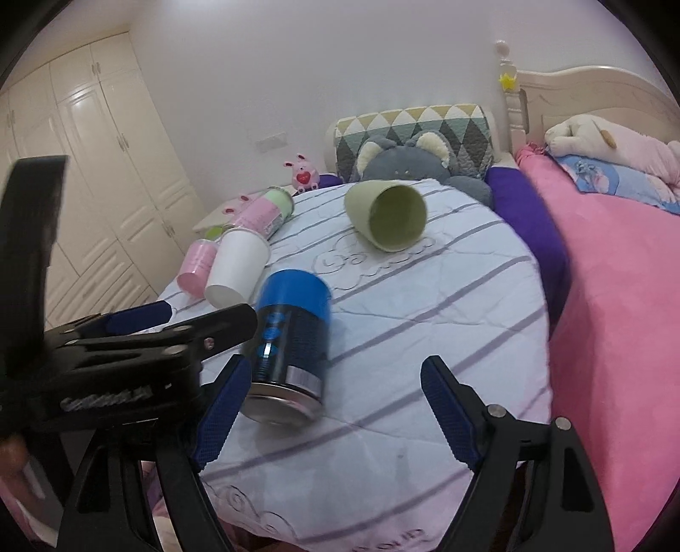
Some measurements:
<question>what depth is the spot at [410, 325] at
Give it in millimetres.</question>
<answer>Approximately 212 mm.</answer>
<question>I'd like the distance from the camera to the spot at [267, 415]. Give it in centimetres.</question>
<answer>Looks like 14.9 cm.</answer>
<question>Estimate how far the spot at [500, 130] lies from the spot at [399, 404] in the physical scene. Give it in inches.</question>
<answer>48.6 in or so.</answer>
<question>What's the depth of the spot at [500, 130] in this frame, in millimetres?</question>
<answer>The depth is 820 mm.</answer>
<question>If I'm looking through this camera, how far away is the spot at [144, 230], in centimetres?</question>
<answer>Depth: 156.5 cm.</answer>
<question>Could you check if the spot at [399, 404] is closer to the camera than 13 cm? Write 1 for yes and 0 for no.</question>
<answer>0</answer>
